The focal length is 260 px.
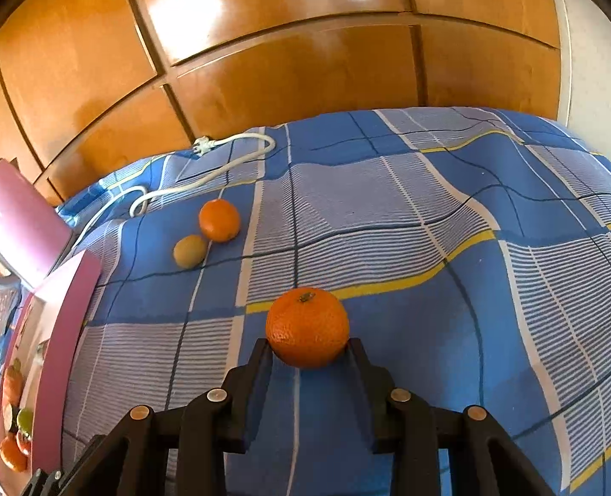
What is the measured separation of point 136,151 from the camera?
38.2cm

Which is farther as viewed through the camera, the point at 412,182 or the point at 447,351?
the point at 412,182

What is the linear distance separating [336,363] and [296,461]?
0.05 m

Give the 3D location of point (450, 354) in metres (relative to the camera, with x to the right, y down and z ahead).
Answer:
(0.067, 0.047, 0.100)

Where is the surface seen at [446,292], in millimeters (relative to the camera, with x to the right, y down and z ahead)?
(73, 22, 121)

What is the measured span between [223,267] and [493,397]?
0.19m

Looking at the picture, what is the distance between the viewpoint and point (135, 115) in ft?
1.11

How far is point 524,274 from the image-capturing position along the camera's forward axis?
0.395ft

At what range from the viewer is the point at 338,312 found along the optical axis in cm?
11.0

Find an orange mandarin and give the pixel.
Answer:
(308,328)

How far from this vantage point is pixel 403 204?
0.19m

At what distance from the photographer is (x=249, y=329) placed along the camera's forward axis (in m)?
0.14

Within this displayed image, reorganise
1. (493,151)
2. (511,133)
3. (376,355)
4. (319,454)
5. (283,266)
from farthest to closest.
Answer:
(511,133)
(493,151)
(283,266)
(376,355)
(319,454)

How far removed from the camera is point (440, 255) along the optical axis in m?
0.15

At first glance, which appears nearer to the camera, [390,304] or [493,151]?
[390,304]

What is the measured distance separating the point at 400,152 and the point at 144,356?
29.0cm

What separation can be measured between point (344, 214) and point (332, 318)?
4.15 inches

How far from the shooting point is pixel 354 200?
8.07 inches
